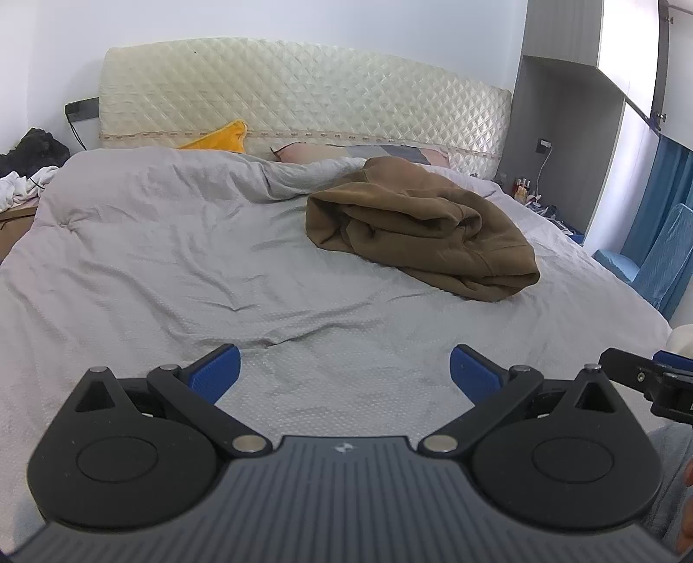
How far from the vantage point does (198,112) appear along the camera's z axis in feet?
3.116

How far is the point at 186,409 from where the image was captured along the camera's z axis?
7.1cm

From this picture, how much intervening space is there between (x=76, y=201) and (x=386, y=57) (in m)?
1.167

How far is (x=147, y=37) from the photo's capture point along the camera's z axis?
0.789 m

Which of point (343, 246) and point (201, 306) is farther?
point (343, 246)

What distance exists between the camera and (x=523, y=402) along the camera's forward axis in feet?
0.249

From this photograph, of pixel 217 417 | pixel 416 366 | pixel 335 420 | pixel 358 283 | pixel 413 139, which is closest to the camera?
pixel 217 417

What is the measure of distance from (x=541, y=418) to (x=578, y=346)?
581 mm

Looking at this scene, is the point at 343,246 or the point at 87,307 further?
the point at 343,246

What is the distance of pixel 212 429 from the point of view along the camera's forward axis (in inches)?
2.54

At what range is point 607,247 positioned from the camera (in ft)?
5.264

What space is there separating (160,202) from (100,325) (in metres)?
0.455

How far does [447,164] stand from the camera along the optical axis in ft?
4.054

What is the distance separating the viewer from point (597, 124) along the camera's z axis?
123.7cm

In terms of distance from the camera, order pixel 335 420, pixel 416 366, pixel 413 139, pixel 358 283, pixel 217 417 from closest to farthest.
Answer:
pixel 217 417 < pixel 335 420 < pixel 416 366 < pixel 358 283 < pixel 413 139

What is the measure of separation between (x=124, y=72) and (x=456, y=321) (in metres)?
1.255

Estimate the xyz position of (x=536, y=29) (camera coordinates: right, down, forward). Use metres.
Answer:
(0.965, -1.267, 1.109)

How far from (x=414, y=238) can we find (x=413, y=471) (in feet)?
1.909

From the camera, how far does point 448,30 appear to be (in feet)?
3.763

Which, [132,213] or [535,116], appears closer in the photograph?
[132,213]

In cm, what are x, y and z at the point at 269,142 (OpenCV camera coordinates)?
(-28.6, -47.7, 109.1)

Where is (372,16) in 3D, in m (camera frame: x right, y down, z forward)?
(0.097, -1.063, 1.034)

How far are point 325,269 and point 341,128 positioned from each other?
2.496 ft
